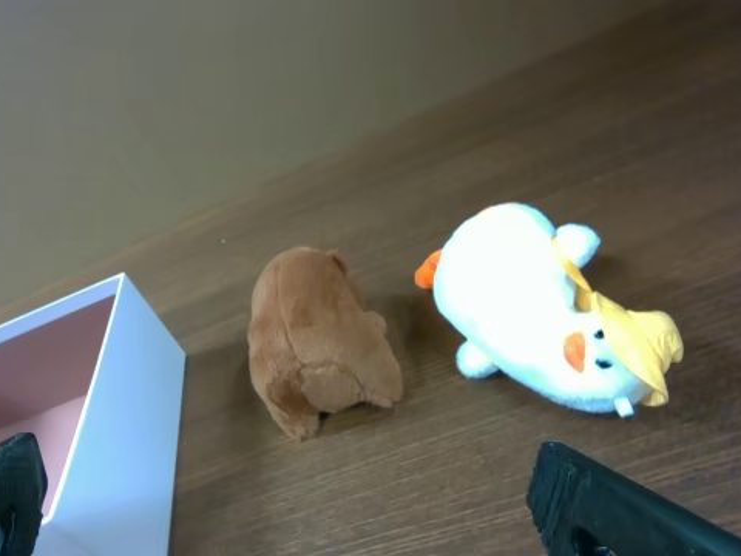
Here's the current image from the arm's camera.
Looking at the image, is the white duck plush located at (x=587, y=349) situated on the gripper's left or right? Right
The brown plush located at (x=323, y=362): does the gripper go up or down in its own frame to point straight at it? Down
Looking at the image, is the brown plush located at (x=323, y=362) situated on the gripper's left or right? Right
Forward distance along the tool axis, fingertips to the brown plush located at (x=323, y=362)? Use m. 0.146 meters
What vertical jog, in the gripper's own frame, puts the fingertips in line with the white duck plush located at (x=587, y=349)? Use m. Down 0.054 meters
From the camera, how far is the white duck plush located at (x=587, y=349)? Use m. 0.227 meters
